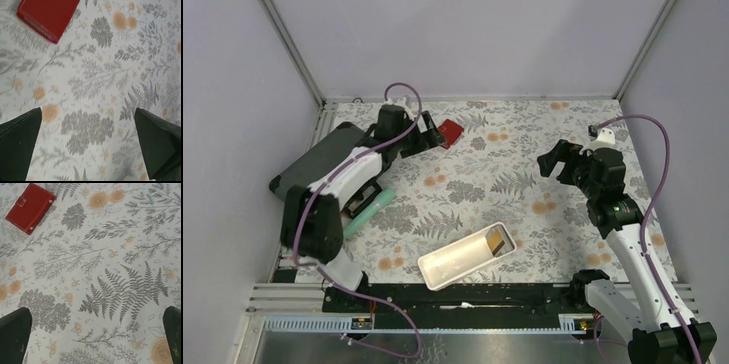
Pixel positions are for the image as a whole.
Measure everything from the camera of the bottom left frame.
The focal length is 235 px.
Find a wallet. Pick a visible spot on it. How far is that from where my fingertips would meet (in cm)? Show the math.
Where the fingertips would meet: at (97, 311), depth ~ 14.9 cm
Wallet: at (30, 208), depth ~ 51.6 cm
Ahead = object depth - fingertip depth = 51.6 - 14.9 = 36.7 cm
Right of the fingertips ~ -14.9 cm
Down from the fingertips ~ -18.3 cm
Straight-line distance = sqrt(ahead**2 + right**2 + down**2) = sqrt(36.7**2 + (-14.9)**2 + (-18.3)**2) = 43.6 cm
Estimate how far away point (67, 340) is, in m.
0.413
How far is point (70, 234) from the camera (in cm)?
47.7
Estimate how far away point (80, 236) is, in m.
0.464
